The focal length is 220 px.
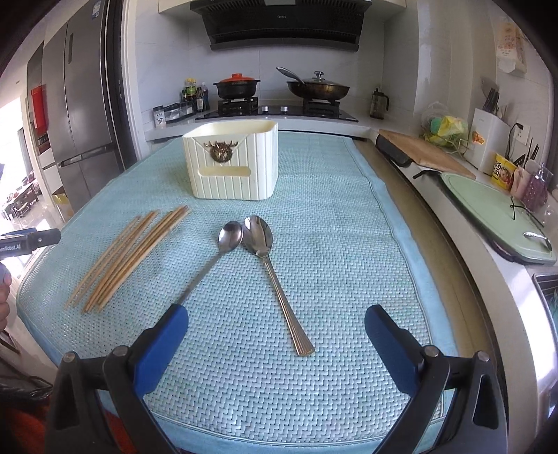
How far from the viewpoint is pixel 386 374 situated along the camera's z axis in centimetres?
15.6

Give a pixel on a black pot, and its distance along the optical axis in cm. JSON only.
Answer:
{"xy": [237, 87], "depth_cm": 85.1}

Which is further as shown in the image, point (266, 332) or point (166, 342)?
point (266, 332)

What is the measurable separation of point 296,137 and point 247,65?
0.812 meters

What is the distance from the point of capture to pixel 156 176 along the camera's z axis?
0.498 m

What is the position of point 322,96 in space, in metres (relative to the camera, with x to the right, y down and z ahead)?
(0.218, -0.677, 0.816)

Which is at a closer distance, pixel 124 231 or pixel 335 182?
pixel 124 231

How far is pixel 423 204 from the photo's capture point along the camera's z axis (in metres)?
0.391

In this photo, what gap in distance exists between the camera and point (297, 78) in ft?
2.357

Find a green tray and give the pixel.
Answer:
(495, 210)

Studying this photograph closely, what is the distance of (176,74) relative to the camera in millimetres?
894

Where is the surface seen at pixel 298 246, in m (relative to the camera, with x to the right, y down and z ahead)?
(0.031, 0.006, 0.292)

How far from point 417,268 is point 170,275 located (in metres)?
0.337

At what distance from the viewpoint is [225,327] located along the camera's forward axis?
0.662 feet

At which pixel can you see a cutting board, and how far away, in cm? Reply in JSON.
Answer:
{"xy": [425, 154], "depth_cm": 42.9}

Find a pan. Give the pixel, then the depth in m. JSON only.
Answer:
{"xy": [317, 89], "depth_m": 0.780}

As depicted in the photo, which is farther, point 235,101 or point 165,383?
point 235,101

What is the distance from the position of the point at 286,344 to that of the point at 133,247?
0.895ft

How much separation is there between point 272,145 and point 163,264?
0.253m

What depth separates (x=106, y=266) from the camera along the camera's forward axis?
0.837ft

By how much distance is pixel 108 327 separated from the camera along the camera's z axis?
18.2 centimetres
